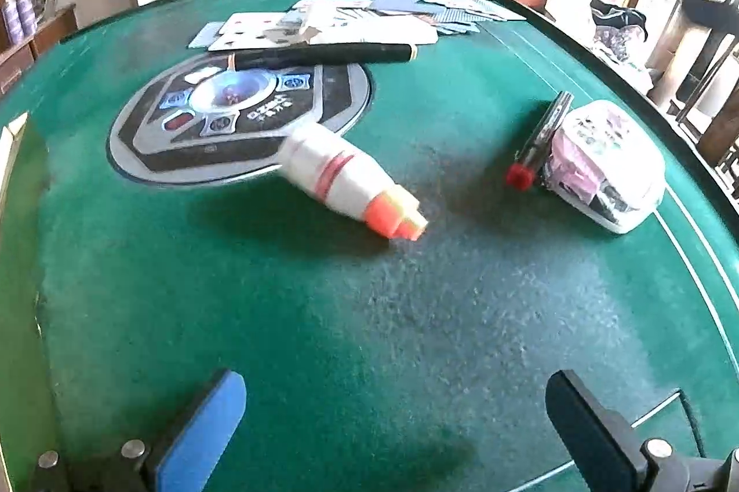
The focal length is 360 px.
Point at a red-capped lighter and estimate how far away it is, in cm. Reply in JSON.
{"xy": [538, 140], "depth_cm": 18.8}
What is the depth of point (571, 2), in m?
1.423
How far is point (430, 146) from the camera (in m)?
0.194
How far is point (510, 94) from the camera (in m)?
0.246
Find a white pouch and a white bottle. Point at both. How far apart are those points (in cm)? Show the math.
White pouch: pixel (601, 164), depth: about 16.0 cm
White bottle: pixel (349, 178), depth: about 14.4 cm
Gap in the image plane: about 12.9 cm
Depth gap = 16.0 - 14.4 = 1.6 cm
Total distance = sqrt(gap in the image plane^2 + depth gap^2) = sqrt(12.9^2 + 1.6^2) = 13.0 cm
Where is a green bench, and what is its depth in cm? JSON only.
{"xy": [399, 318], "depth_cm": 13.5}
